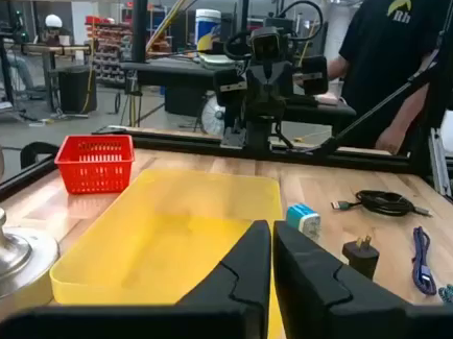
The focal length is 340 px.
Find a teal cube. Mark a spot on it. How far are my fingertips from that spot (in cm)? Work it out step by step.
Where the fingertips would meet: pixel (272, 235), depth ≈ 11.0 cm
Teal cube: pixel (302, 219), depth ≈ 44.2 cm
Forward = object depth − fingertip depth = 44.2 − 11.0 = 33.2 cm
Right of the fingertips ≈ 7.0 cm
Down from the fingertips ≈ 3.7 cm
Straight-line distance = √(forward² + right² + down²) = √(33.2² + 7.0² + 3.7²) = 34.1 cm
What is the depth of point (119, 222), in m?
0.369
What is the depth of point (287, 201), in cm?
58.3
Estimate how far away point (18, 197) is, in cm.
51.1
